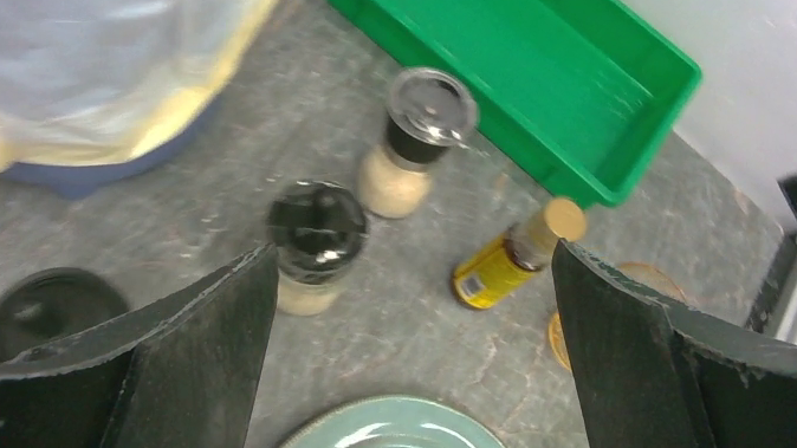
**Scanning the image column by column from left to right, which do you reach first, the jar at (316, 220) or the small bottle at (510, 260)?**
the jar

**If the image were rotated 90 degrees counterclockwise, would the small bottle at (510, 260) be below or above the jar?**
above

